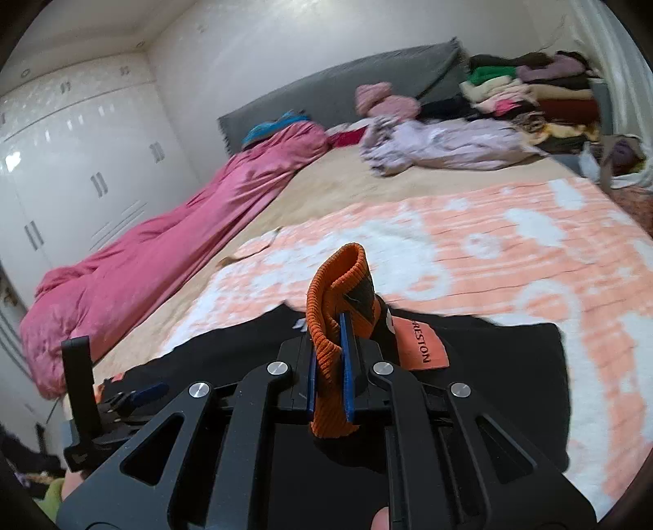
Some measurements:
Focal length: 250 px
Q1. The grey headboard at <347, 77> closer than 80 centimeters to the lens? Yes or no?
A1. no

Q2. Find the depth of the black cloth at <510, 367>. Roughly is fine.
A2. approximately 18 centimeters

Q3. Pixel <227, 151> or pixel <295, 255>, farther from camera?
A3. pixel <227, 151>

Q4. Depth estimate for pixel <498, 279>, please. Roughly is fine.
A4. approximately 28 centimeters

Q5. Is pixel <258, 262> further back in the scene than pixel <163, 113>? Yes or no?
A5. no

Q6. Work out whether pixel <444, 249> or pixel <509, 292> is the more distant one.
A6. pixel <444, 249>

